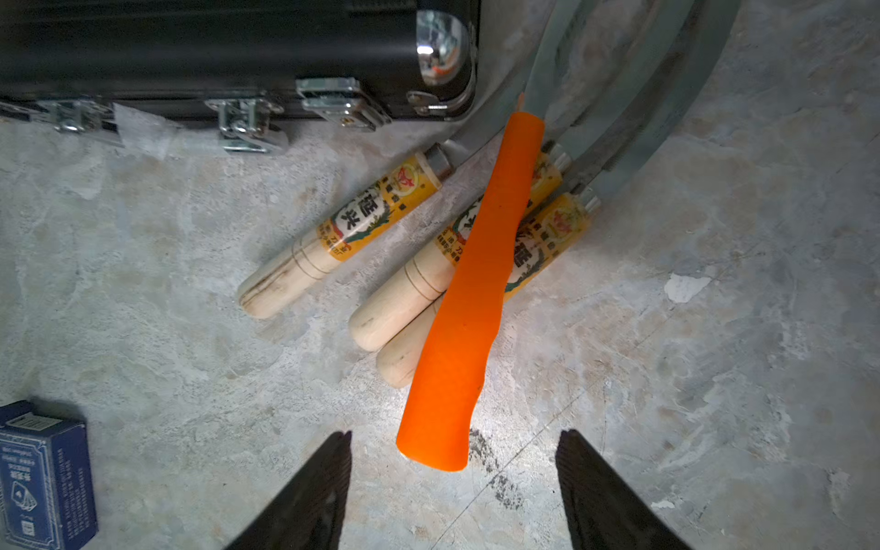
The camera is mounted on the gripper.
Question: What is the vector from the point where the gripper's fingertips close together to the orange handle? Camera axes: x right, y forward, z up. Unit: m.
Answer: (0.001, 0.037, 0.010)

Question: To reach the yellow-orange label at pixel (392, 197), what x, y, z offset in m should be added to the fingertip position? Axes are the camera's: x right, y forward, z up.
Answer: (-0.028, 0.058, 0.085)

